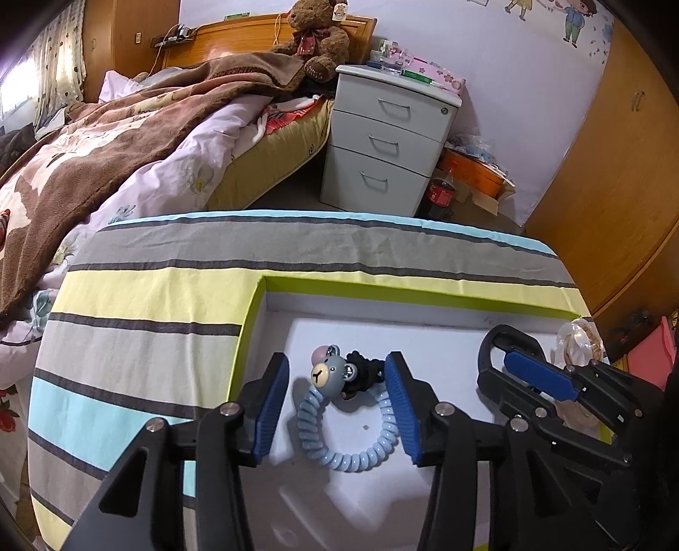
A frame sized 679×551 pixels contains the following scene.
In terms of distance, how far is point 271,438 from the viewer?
0.080m

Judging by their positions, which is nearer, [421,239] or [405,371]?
[405,371]

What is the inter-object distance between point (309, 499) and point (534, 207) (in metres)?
1.554

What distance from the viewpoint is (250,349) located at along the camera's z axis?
124mm

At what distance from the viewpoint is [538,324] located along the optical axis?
0.174m

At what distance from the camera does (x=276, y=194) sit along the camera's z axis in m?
0.998

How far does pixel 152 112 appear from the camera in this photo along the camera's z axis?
1.789 ft

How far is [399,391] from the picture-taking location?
0.305 feet

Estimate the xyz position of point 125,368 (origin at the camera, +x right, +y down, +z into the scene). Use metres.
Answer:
(-0.131, 0.048, 0.119)

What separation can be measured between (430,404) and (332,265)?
0.130m

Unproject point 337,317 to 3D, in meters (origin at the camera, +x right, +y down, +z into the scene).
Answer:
(0.001, 0.016, 0.163)

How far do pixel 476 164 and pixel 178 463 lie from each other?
119.0 centimetres

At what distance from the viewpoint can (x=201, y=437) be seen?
0.061 meters

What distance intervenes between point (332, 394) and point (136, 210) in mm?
384

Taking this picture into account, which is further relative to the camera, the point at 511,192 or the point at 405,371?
the point at 511,192

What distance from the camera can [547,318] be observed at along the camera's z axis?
0.169 meters

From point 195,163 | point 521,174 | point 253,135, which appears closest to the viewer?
point 195,163

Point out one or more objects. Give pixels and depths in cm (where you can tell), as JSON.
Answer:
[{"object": "white three-drawer cabinet", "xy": [382, 140], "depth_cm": 76.1}, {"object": "light-blue coil hair tie", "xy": [339, 457]}, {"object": "teddy bear", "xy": [318, 38]}, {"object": "brown blanket", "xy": [127, 118]}, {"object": "grey bear charm", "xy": [329, 373], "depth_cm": 11.5}, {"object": "black wristband", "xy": [496, 339], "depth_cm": 16.2}]
